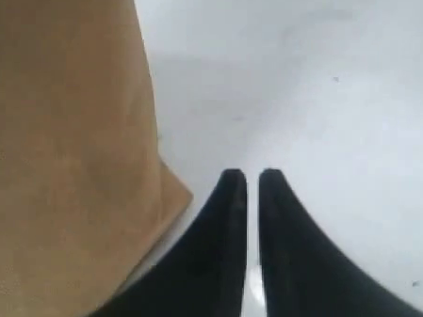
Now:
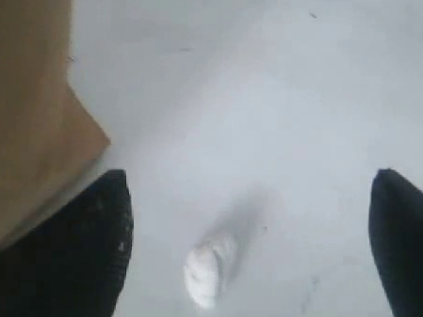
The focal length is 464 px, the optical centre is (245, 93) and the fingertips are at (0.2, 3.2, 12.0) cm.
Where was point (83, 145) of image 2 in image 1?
[176, 200]
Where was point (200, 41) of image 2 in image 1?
[249, 112]
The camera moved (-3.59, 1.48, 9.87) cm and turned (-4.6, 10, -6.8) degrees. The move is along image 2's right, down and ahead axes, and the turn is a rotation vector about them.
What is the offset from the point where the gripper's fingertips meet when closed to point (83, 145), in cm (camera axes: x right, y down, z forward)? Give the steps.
Same point in image 1: (176, 200)
Lens distortion: small
Corrected for the turn = (176, 200) rotated by (4.6, -10, 6.8) degrees = (81, 151)
Parallax in y = 151 - 145 = 6 px, too small to triangulate
Estimated depth ≈ 22.4 cm
Right of the camera = (x - centre x) · depth / focal length = (83 - 245) · 22.4 / 464 = -7.8 cm
Down from the camera = (y - centre y) · depth / focal length = (145 - 93) · 22.4 / 464 = 2.5 cm
From the fingertips = (right, down, depth) - fingertips = (-7.8, 2.5, 22.4) - (0.2, 3.2, 12.0) = (-8.0, -0.7, 10.4) cm
Would closing now pinch that exact spot? no
